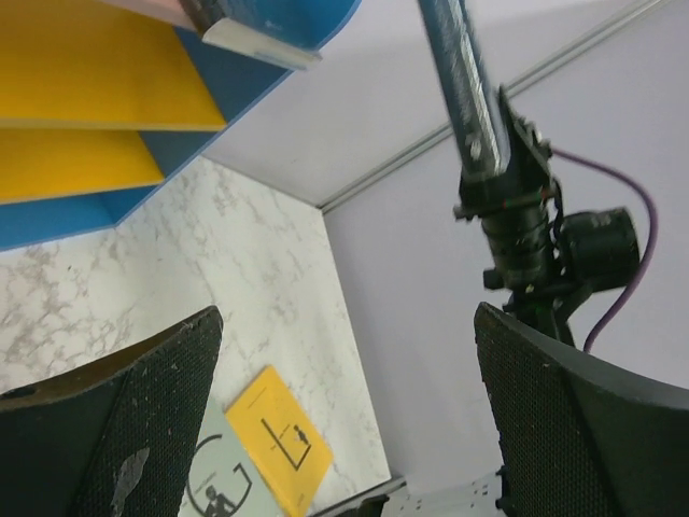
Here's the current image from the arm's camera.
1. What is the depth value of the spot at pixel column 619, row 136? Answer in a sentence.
Relative to the camera, the spot at pixel column 619, row 136 sits at a depth of 83.7 cm.
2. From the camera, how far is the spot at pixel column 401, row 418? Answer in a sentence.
In camera coordinates, the spot at pixel column 401, row 418 has a depth of 98.4 cm.
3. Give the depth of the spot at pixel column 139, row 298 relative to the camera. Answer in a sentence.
In this image, the depth of the spot at pixel column 139, row 298 is roughly 62.4 cm.
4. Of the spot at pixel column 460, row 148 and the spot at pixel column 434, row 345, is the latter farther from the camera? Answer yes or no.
Yes
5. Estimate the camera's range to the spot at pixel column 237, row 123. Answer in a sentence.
The camera sees the spot at pixel column 237, row 123 at a depth of 85.1 cm.
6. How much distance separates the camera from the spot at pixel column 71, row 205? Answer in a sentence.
The spot at pixel column 71, row 205 is at a depth of 59.0 cm.
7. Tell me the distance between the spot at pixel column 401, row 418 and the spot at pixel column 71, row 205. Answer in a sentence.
Between the spot at pixel column 401, row 418 and the spot at pixel column 71, row 205, the distance is 78.7 cm.
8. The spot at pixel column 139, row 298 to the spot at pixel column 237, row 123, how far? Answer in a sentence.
The real-world distance between the spot at pixel column 139, row 298 and the spot at pixel column 237, row 123 is approximately 41.4 cm.
